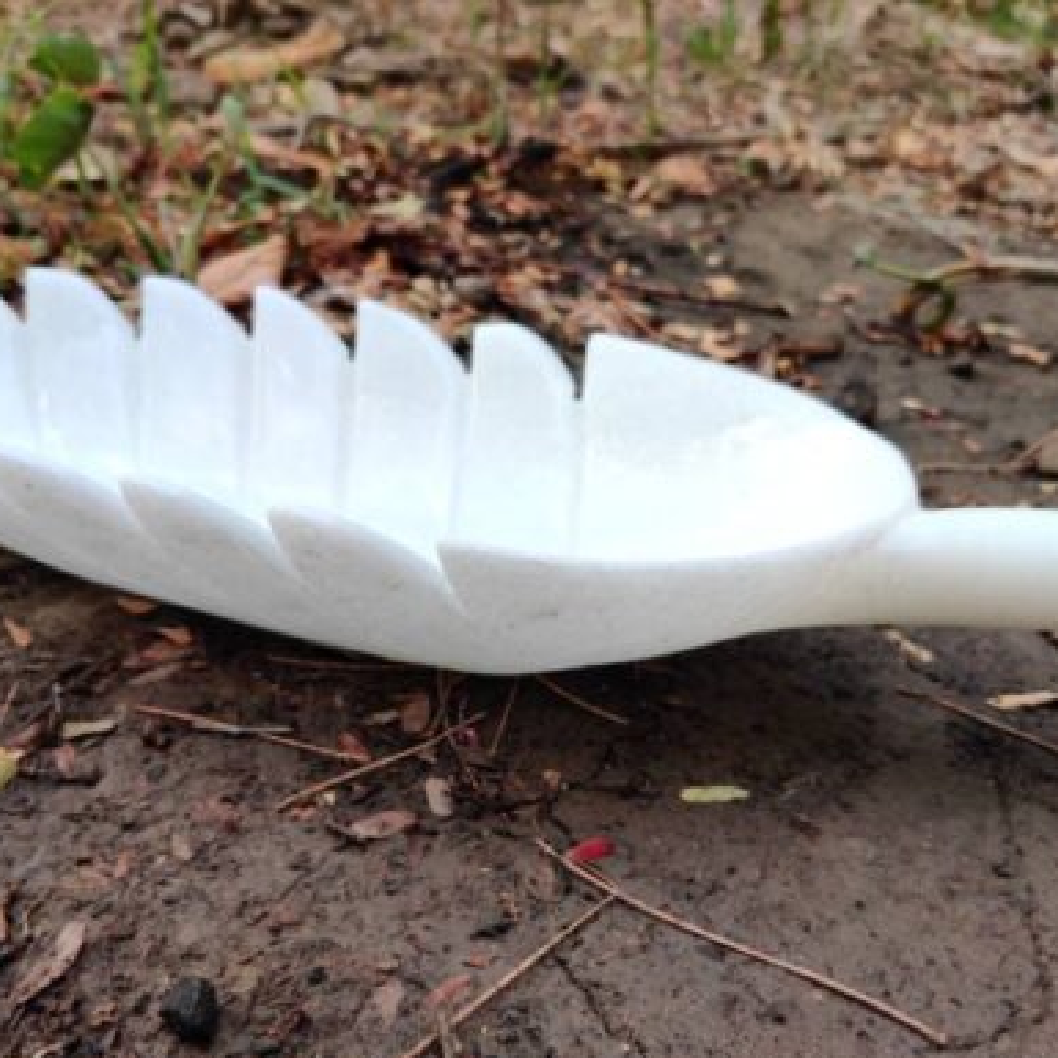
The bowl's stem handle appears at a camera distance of 54.4 centimeters.
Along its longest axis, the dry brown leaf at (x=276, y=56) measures 5.7 centimeters.
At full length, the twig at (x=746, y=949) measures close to 10.0 centimeters.
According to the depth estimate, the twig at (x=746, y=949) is 52.3 centimeters from the camera.
